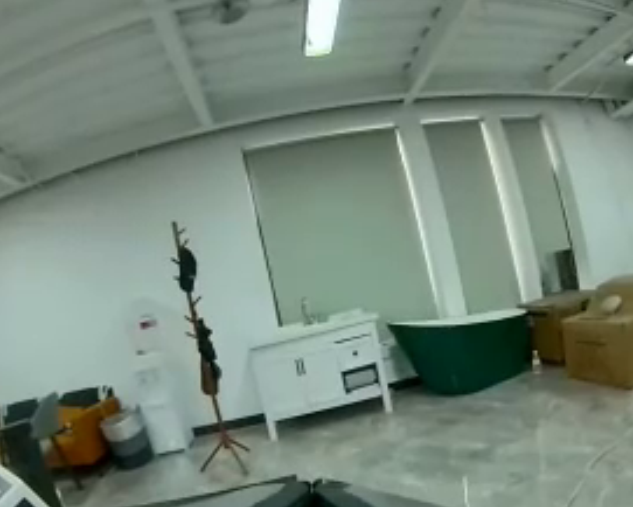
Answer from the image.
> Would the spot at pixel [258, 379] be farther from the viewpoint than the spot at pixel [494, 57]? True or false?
false
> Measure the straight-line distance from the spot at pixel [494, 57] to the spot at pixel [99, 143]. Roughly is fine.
roughly 381 cm
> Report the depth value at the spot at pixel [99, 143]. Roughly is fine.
roughly 292 cm
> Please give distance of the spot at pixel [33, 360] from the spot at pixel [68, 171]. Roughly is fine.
roughly 183 cm
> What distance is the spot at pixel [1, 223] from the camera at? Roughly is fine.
roughly 290 cm
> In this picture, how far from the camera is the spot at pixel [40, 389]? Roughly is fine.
roughly 272 cm
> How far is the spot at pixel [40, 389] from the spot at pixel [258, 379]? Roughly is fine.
roughly 224 cm
